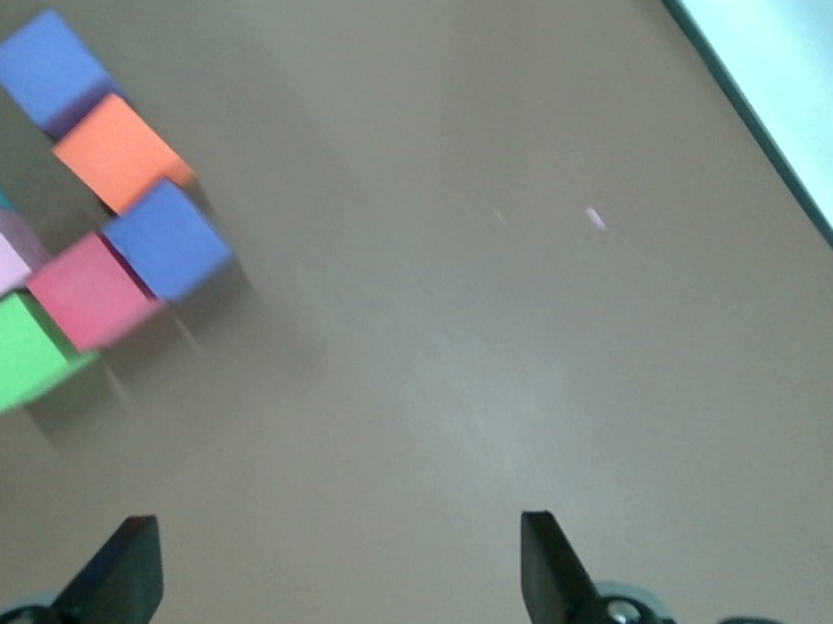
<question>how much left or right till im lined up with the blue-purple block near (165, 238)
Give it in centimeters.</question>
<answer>13.6 left</answer>
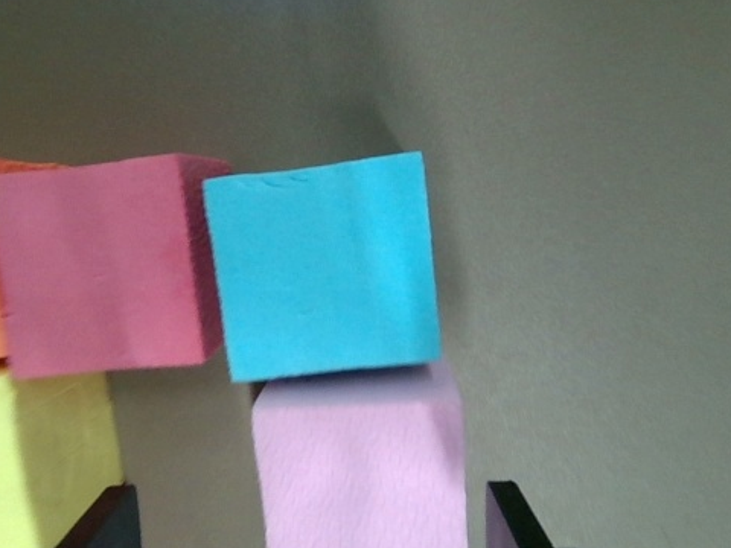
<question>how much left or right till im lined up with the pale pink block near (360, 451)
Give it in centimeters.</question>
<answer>1.3 right</answer>
